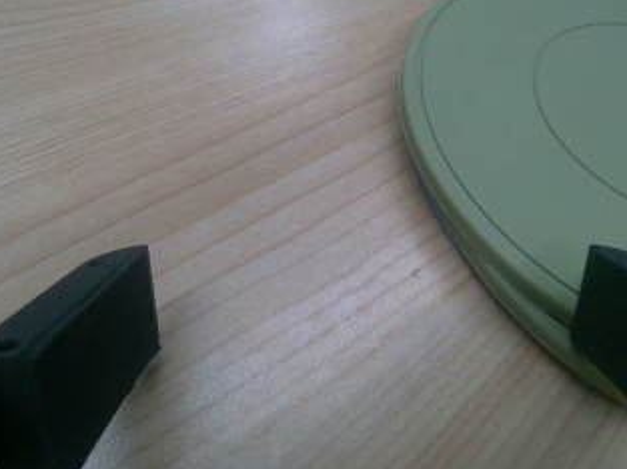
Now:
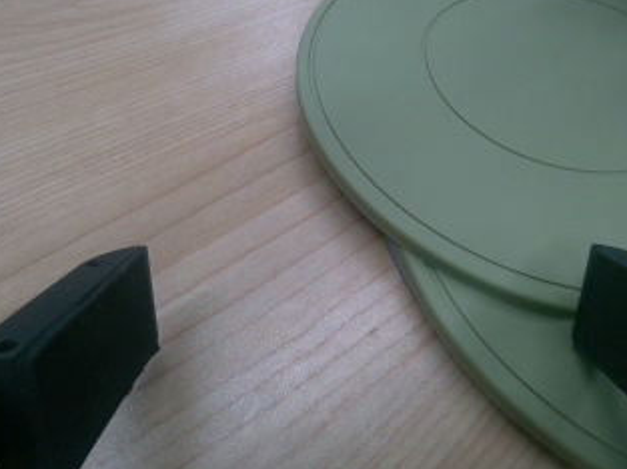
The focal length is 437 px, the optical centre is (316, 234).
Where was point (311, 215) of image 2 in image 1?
[354, 167]
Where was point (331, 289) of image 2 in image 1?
[376, 233]
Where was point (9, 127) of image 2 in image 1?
[59, 76]
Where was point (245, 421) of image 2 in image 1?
[302, 346]
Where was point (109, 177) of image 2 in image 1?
[160, 126]
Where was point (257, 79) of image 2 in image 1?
[297, 44]
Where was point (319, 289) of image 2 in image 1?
[365, 233]
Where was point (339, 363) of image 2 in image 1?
[386, 298]
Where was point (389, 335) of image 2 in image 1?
[431, 275]
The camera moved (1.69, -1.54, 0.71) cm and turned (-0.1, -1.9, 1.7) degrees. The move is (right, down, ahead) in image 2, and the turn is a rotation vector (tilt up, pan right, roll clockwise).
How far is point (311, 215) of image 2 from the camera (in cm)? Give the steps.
Match in image 1: (354, 167)
Lens distortion: small
With the camera's turn undone = (354, 167) rotated by (0.1, 1.9, -1.7) degrees = (367, 165)
Shift in x = 367 − 311 = 56 px
Pixels from centre = 367 − 316 = 51 px
Depth = (focal length × move right − pixels from centre × move ahead) ÷ shift = (437 × 1.69 − 51 × 0.71) ÷ 56 = (738.53 − 36.21) ÷ 56 = 702.32 ÷ 56 = 12.5 cm
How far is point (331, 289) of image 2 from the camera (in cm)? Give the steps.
Match in image 1: (376, 233)
Lens distortion: small
With the camera's turn undone = (376, 233) rotated by (0.1, 1.9, -1.7) degrees = (391, 230)
Shift in x = 391 − 331 = 60 px
Pixels from centre = 391 − 316 = 75 px
Depth = (focal length × move right − pixels from centre × move ahead) ÷ shift = (437 × 1.69 − 75 × 0.71) ÷ 60 = (738.53 − 53.25) ÷ 60 = 685.28 ÷ 60 = 11.4 cm
